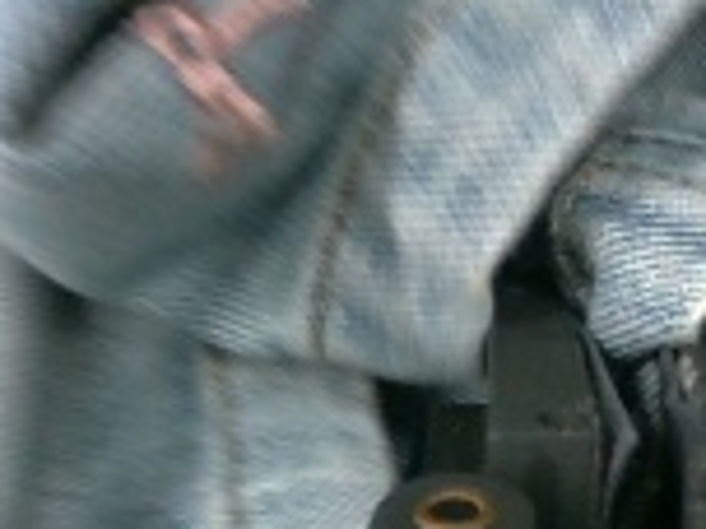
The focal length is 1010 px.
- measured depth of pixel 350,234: 0.102m
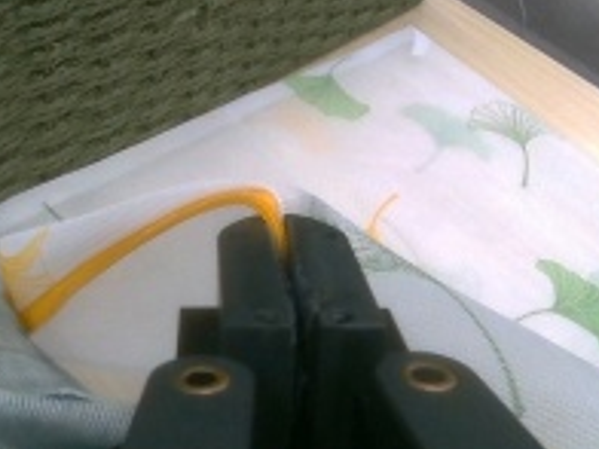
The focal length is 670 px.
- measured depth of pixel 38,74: 0.241m
